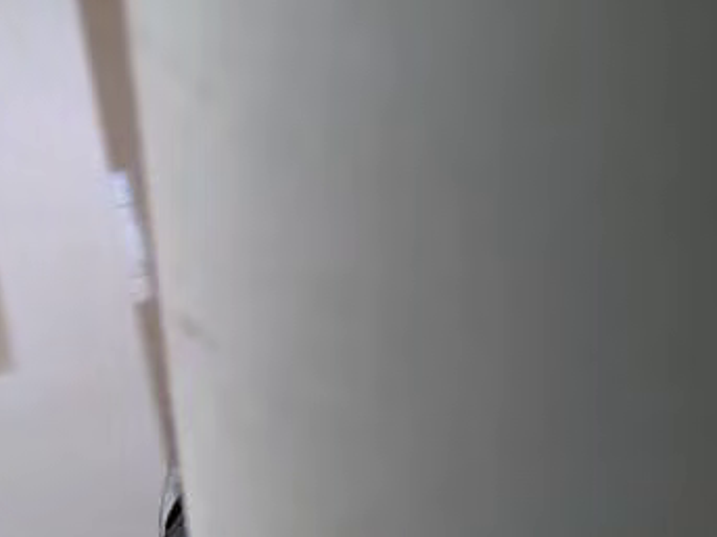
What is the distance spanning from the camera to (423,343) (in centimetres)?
4.8

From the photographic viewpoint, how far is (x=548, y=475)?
1.90 inches

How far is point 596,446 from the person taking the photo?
0.156ft

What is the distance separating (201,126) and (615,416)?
0.098ft

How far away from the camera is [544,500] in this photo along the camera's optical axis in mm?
49

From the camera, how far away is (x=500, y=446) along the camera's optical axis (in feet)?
0.159

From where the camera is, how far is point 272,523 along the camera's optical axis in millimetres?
55

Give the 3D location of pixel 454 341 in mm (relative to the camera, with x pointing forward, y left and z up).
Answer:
(48, -5, -4)

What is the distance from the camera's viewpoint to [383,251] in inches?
1.87

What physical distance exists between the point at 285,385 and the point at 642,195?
24 millimetres

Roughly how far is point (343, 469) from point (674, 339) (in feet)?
0.068

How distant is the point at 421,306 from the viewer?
0.048m

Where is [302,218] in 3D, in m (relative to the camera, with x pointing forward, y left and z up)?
(0.049, 0.003, 0.003)

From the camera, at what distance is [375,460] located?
0.051m

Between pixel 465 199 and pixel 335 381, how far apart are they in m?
0.013

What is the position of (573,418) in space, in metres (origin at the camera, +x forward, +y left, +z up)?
(0.047, -0.012, -0.009)

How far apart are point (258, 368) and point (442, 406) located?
1.2 centimetres
